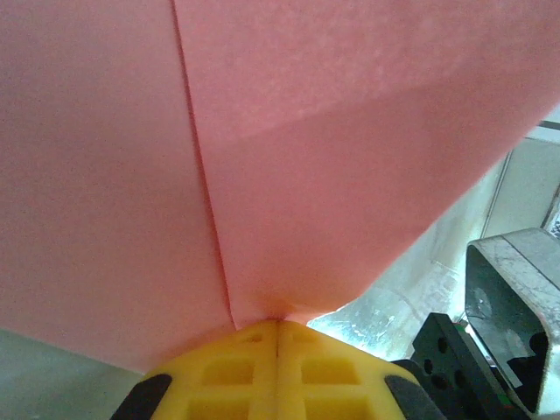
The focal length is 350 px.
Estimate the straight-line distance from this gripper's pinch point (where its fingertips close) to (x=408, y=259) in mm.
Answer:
115

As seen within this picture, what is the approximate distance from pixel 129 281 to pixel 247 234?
0.03 metres

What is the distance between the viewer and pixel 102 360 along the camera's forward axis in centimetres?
6.7

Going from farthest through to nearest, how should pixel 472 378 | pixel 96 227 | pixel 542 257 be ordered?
1. pixel 472 378
2. pixel 542 257
3. pixel 96 227

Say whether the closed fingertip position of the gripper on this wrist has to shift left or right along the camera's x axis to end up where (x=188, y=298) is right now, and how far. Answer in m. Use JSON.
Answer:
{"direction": "left", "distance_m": 0.020}

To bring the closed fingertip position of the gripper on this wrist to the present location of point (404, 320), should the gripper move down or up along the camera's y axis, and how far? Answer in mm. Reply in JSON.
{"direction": "down", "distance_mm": 38}

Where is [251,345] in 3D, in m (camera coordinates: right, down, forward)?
(-0.005, 0.029, 0.076)

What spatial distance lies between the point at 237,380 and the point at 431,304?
24.4 centimetres

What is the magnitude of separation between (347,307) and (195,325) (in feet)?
0.28

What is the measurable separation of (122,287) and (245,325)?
3.9 centimetres

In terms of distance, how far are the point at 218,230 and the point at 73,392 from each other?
4.1cm

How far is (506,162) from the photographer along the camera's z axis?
0.27 m

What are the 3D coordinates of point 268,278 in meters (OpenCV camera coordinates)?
(-0.002, 0.017, 0.087)

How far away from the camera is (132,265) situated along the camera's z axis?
6.3 centimetres

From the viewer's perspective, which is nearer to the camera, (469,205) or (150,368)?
(150,368)

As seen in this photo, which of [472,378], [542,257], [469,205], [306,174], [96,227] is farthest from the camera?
[469,205]

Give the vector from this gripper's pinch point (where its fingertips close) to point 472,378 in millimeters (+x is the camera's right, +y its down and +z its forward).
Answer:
(77, 31, 40)

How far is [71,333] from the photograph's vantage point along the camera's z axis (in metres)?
0.06

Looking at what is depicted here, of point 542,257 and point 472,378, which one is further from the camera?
point 472,378

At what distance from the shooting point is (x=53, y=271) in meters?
0.05

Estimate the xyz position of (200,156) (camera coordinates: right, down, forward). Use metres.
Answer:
(-0.014, -0.011, 0.065)

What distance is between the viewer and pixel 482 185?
242 millimetres

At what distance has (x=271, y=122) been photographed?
0.225 ft

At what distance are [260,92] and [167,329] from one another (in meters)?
0.05

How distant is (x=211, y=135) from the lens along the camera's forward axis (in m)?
0.07

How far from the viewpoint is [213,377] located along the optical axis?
71 mm

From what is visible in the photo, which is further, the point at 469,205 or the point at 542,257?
the point at 469,205
